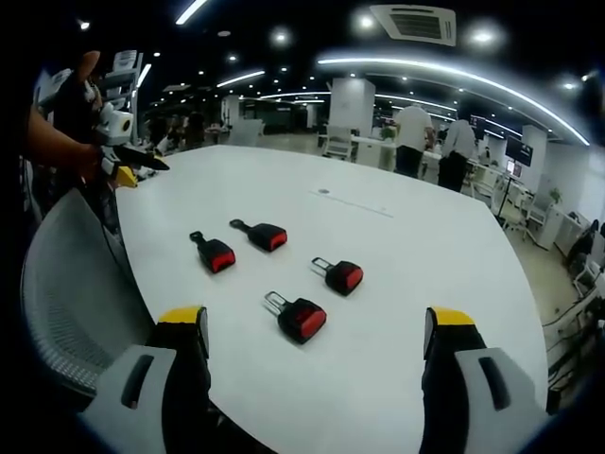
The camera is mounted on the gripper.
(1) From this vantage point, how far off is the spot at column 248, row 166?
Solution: 1.019 m
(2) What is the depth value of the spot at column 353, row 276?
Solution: 0.295 m
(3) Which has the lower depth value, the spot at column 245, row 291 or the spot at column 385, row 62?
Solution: the spot at column 245, row 291
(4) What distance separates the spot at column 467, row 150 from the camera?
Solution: 1.736 m
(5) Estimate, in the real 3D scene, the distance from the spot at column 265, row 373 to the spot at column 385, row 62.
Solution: 5.812 m
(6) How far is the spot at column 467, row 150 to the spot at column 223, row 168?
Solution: 2.572 m
